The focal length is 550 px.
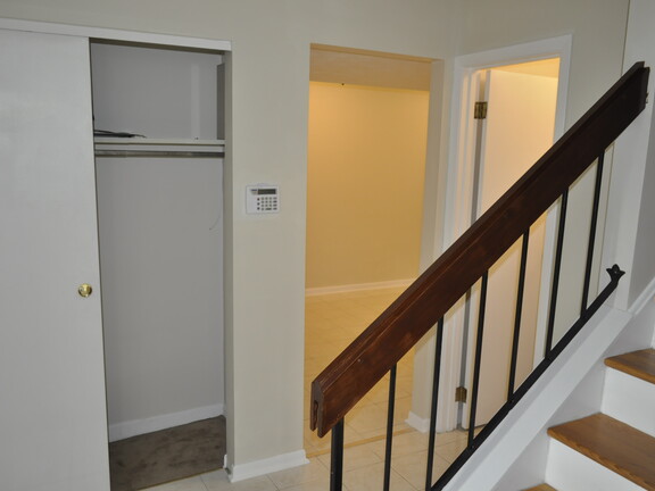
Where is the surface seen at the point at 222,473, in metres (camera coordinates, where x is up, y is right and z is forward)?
(-1.25, -0.57, 2.97)

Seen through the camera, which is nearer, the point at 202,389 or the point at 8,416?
the point at 8,416

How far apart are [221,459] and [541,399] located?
6.79 ft

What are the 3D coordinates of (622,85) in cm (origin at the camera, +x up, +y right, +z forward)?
(48, 89, 165)

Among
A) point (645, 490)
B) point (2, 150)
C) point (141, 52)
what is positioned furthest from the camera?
point (141, 52)

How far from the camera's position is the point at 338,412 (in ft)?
4.06

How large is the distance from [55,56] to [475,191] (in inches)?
92.8

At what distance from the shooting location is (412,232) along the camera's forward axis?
7077mm

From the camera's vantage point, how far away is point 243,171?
270 centimetres

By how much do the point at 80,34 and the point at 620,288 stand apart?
228 cm

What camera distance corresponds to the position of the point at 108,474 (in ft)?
8.42

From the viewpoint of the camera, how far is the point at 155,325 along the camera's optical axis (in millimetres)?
3382

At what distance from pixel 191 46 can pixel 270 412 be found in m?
1.91

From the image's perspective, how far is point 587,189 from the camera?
8.14 feet

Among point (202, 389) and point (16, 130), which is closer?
point (16, 130)

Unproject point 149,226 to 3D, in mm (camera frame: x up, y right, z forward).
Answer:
(112, -1069, 3269)

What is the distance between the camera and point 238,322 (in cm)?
280

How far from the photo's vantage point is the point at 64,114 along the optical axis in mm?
2304

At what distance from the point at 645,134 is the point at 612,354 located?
2.26 ft

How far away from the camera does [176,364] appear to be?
3480 millimetres

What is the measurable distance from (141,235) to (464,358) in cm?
216

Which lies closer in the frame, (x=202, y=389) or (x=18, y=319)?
(x=18, y=319)

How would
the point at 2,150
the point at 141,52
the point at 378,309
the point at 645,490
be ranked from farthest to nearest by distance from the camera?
1. the point at 378,309
2. the point at 141,52
3. the point at 2,150
4. the point at 645,490
